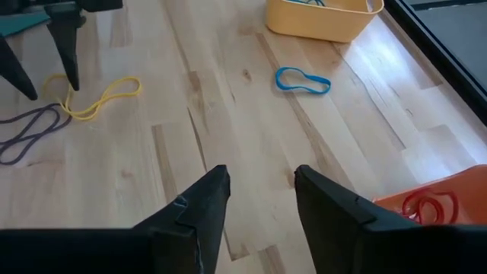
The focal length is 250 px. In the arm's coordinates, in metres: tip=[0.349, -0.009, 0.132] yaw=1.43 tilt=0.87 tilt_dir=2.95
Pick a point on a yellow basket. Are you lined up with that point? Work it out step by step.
Yellow basket: pixel (335, 22)
Going straight down, the gripper lands at: (245, 227)
Offset right in the picture ≈ 0.118 m
Offset up in the picture ≈ 0.250 m
Picture right, in the arm's axes = (cos(yaw), sin(yaw)) = (cos(1.43), sin(1.43)) = (0.140, 0.990)
Picture up, in the arm's axes = (-sin(yaw), cos(yaw)) = (-0.990, 0.140)
Move = offset right × picture right + offset up × picture up = 0.118 × (0.140, 0.990) + 0.250 × (-0.990, 0.140) = (-0.231, 0.152) m
Goal = tip + move = (0.349, -0.009) + (-0.231, 0.152) = (0.118, 0.143) m
Distance to move = √((-0.231)² + 0.152²) = 0.277 m
Lined up (within 0.02 m)? 0.277 ≥ 0.02, so no
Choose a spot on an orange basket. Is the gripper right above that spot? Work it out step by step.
Orange basket: pixel (466, 183)
Going straight down, the gripper lands at: (245, 227)
Offset right in the picture ≈ 0.212 m
Offset up in the picture ≈ 0.037 m
Picture right, in the arm's axes = (cos(yaw), sin(yaw)) = (cos(1.43), sin(1.43)) = (0.140, 0.990)
Picture up, in the arm's axes = (-sin(yaw), cos(yaw)) = (-0.990, 0.140)
Move = offset right × picture right + offset up × picture up = 0.212 × (0.140, 0.990) + 0.037 × (-0.990, 0.140) = (-0.007, 0.215) m
Goal = tip + move = (0.349, -0.009) + (-0.007, 0.215) = (0.342, 0.206) m
Distance to move = √((-0.007)² + 0.215²) = 0.215 m
Lined up (within 0.02 m)? 0.215 ≥ 0.02, so no
